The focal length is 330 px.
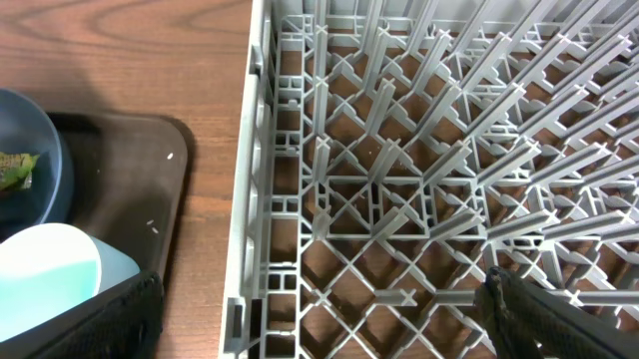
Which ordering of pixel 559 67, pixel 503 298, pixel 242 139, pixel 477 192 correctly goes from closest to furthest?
pixel 503 298 < pixel 242 139 < pixel 477 192 < pixel 559 67

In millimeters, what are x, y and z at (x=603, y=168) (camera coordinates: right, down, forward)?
(272, -9, 304)

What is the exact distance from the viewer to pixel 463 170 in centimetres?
31.4

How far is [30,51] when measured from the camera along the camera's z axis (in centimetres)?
36.5

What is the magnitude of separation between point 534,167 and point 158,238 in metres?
0.367

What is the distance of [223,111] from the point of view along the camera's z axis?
13.67 inches

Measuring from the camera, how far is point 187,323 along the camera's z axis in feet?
0.899

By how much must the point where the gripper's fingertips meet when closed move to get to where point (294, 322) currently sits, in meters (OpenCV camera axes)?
(-0.018, 0.086, 0.175)

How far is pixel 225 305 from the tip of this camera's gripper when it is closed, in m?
0.112

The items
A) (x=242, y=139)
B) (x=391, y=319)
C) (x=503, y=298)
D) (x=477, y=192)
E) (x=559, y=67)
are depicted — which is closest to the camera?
(x=503, y=298)

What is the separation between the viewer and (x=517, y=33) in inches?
12.97

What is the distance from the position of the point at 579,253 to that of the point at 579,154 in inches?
3.74

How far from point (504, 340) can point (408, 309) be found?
211 millimetres

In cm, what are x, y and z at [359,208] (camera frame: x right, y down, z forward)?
(4.0, 2.9, 30.0)

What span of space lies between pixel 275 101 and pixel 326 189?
0.106 m

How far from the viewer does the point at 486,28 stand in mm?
386

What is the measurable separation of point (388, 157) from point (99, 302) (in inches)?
8.57

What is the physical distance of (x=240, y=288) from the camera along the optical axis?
7.66 inches

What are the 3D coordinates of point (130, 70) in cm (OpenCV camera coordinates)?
(-20.9, -12.1, 36.1)

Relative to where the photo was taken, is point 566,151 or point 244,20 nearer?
point 566,151

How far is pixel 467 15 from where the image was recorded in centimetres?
36.7

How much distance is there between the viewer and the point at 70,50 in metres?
0.368

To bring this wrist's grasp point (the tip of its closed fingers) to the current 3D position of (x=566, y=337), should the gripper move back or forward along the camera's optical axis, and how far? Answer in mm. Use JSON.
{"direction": "back", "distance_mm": 30}

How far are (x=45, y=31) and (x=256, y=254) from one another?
0.381 metres

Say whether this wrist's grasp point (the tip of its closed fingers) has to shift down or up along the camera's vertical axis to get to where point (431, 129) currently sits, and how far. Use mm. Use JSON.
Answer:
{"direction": "up", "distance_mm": 82}

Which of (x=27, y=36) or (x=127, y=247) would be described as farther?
(x=27, y=36)

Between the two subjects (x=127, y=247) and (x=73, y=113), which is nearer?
(x=127, y=247)
